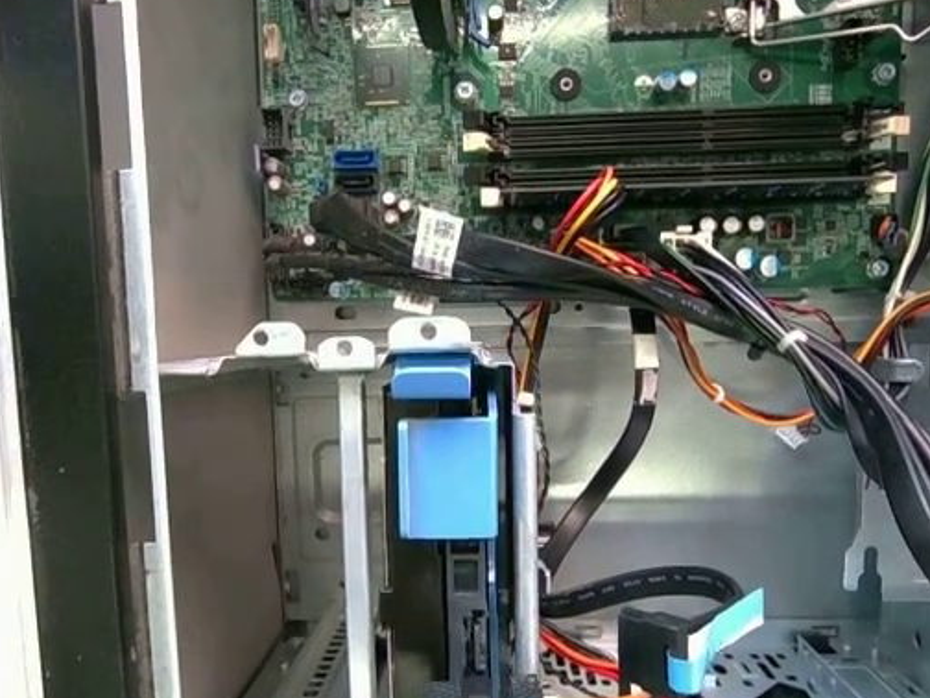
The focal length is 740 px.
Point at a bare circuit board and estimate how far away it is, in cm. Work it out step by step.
Position in the image: (606, 45)
Edge pixels: (263, 91), (854, 130)
Apparent size = sqrt((854 - 263)^2 + (130 - 91)^2) = 592 px
Real size: about 22.5 cm
Distance from the camera = focal length * real size / apparent size = 740 * 22.5 / 592 = 28.1 cm
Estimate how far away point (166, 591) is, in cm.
15.5
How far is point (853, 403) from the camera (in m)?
0.220
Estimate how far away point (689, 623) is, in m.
0.133
